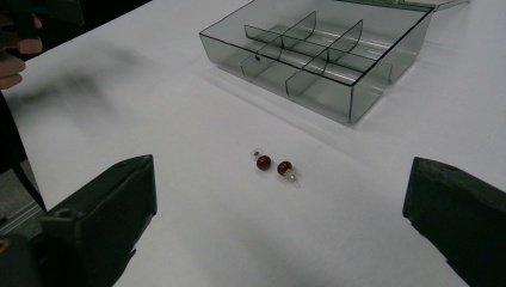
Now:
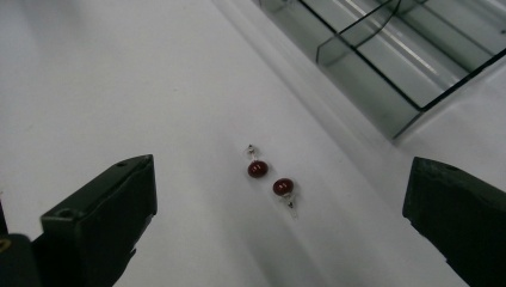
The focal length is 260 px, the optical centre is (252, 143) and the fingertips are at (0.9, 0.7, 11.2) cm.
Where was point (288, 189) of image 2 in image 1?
[288, 167]
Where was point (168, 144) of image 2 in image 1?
[194, 166]
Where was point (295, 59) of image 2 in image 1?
[274, 99]
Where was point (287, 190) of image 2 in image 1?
[287, 168]
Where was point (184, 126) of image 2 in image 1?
[203, 152]
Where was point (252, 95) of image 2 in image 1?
[249, 124]
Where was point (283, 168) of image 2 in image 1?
[282, 160]
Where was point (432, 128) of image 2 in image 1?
[375, 114]
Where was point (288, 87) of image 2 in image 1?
[273, 114]
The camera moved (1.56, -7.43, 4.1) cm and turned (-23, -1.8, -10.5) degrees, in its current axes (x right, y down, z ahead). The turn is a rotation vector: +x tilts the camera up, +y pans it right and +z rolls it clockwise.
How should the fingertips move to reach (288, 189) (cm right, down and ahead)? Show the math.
Same point in image 1: (288, 167)
Lens distortion: small
Corrected for the turn = (288, 167) rotated by (23, 1.8, 10.5) degrees = (303, 68)
Shift in y = 68 - 189 = -121 px
Pixels from centre = 68 - 143 = -75 px
Depth = (focal length * move down - pixels from centre * move ahead) / shift = (260 * (-7.43) - (-75) * 4.1) / (-121) = (-1931.8 - (-307.5)) / (-121) = -1624.3 / (-121) = 13.4 cm
Right of the camera = (x - centre x) * depth / focal length = (288 - 252) * 13.4 / 260 = 1.9 cm
Down from the camera = (y - centre y) * depth / focal length = (189 - 143) * 13.4 / 260 = 2.4 cm
From the fingertips = (right, down, depth) - fingertips = (1.9, 2.4, 13.4) - (0.9, 0.7, 11.2) = (1.0, 1.7, 2.2) cm
Between the fingers? no
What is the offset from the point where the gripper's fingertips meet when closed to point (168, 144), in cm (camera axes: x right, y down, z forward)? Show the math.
Same point in image 1: (194, 166)
Lens distortion: small
Corrected for the turn = (194, 166) rotated by (23, 1.8, 10.5) degrees = (206, 49)
Shift in y = 49 - 144 = -95 px
Pixels from centre = 49 - 143 = -94 px
Depth = (focal length * move down - pixels from centre * move ahead) / shift = (260 * (-7.43) - (-94) * 4.1) / (-95) = (-1931.8 - (-385.4)) / (-95) = -1546.4 / (-95) = 16.3 cm
Right of the camera = (x - centre x) * depth / focal length = (168 - 252) * 16.3 / 260 = -5.3 cm
Down from the camera = (y - centre y) * depth / focal length = (144 - 143) * 16.3 / 260 = 0.1 cm
From the fingertips = (right, down, depth) - fingertips = (-5.3, 0.1, 16.3) - (0.9, 0.7, 11.2) = (-6.2, -0.6, 5.1) cm
Between the fingers? no
